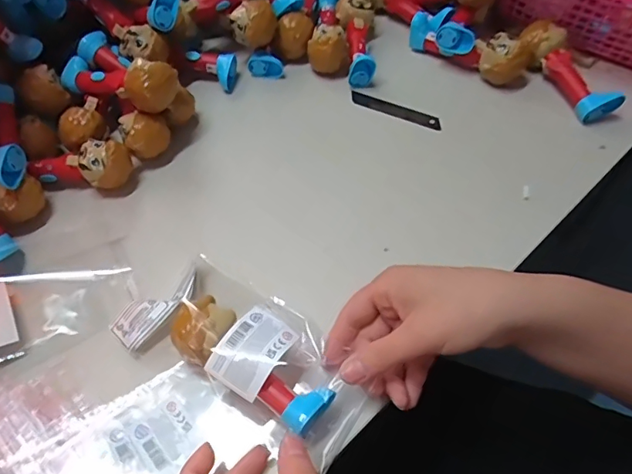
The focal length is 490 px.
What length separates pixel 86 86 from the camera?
1.525ft

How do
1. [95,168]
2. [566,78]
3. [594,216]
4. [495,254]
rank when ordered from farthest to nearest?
[594,216] > [495,254] > [566,78] > [95,168]

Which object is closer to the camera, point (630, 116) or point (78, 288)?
point (78, 288)

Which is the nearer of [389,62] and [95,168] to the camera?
[95,168]

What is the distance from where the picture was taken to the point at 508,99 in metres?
0.53

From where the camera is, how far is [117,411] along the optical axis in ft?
1.09

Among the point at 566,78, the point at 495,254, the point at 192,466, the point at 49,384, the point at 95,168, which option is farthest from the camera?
the point at 495,254

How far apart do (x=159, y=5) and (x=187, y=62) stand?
70 millimetres

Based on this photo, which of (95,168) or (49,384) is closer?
(49,384)

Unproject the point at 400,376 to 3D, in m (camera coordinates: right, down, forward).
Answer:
(0.058, 0.097, 0.338)

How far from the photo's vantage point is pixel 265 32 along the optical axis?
0.52 m

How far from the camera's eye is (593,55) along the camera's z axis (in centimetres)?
55.4

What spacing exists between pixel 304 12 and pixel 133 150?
0.827ft

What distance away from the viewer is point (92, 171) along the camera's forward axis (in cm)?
42.5

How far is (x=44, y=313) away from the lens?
365 millimetres

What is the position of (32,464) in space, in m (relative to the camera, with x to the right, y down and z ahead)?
(-0.188, 0.151, 0.305)

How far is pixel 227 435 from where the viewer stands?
345mm

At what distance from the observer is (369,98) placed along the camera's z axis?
523 mm

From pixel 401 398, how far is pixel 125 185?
0.32 metres

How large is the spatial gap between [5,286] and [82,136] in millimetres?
156

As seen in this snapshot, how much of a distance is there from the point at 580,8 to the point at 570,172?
165 millimetres

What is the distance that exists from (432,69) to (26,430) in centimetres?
50.7

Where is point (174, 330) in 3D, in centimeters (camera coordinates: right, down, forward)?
(-9.9, 6.5, 33.2)
